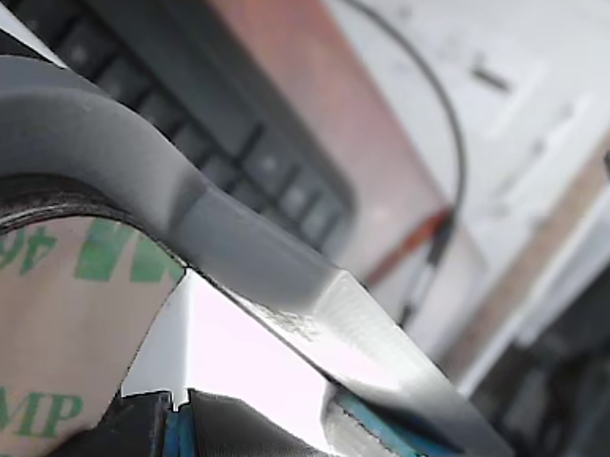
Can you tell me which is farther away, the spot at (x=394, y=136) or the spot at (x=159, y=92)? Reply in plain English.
The spot at (x=394, y=136) sits farther back.

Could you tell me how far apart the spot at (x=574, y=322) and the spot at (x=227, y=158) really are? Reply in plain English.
Best guess: 1.47 m.

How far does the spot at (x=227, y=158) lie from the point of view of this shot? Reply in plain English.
That's 0.66 m.

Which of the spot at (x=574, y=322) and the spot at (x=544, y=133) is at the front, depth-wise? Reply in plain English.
Should be the spot at (x=544, y=133).

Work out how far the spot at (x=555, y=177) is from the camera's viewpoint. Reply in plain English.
About 1.67 m.

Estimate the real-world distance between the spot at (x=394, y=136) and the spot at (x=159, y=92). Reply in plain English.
The distance is about 0.26 m.

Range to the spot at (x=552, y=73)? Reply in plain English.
Roughly 1.76 m.

